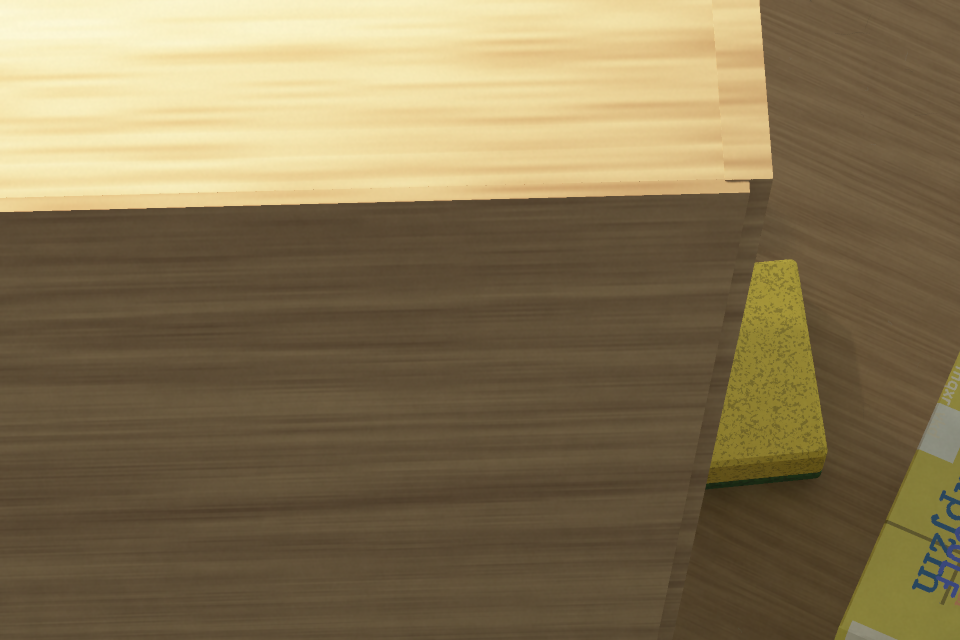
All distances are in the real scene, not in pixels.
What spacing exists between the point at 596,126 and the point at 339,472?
0.668 feet

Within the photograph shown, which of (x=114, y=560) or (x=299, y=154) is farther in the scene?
(x=114, y=560)

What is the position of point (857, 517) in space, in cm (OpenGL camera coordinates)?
(15.4, -8.1, -155.2)

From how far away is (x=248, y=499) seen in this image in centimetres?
116.4

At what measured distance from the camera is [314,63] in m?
0.988

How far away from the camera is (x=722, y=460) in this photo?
153.1cm

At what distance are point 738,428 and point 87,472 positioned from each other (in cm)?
45.7

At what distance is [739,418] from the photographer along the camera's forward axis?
153.9 centimetres

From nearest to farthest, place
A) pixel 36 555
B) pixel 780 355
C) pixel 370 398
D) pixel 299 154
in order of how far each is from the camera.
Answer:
pixel 299 154 < pixel 370 398 < pixel 36 555 < pixel 780 355

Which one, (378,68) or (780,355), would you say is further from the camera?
(780,355)

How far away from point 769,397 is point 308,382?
0.491 m

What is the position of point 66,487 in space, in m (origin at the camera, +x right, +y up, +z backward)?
(-0.125, -0.051, -1.149)

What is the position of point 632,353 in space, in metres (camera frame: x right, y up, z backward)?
(0.043, -0.009, -1.071)

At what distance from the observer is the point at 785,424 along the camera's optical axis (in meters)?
1.538

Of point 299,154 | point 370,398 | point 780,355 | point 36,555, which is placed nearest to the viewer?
point 299,154

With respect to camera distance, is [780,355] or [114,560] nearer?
[114,560]

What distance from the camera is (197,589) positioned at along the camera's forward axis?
1238 mm

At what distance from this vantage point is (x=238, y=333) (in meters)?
1.046

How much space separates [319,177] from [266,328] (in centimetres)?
8.1

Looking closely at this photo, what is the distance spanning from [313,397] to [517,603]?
196 mm

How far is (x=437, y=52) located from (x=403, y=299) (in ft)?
0.250

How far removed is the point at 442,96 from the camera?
3.231 ft

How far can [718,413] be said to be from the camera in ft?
3.689
